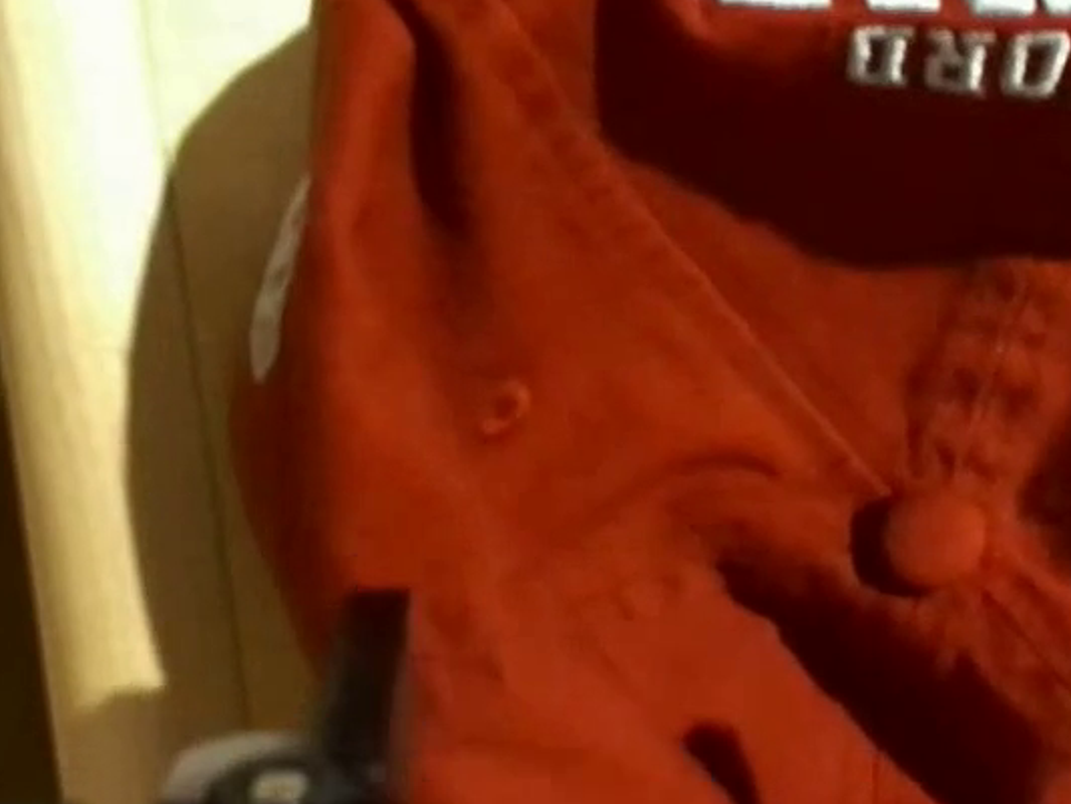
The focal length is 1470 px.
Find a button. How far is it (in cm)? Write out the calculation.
Location: (933, 533)
Edge pixels: (879, 539), (987, 539)
Apparent size = 987 − 879 = 108 px
Physical size ≈ 1.6 cm
Distance = focal length × physical size ÷ apparent size = 1470 × 1.6 ÷ 108 = 21.8 cm
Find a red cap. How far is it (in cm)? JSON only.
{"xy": [925, 292], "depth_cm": 20.9}
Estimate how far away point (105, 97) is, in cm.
20.5
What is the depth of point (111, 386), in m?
0.206
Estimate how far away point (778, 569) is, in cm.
21.2
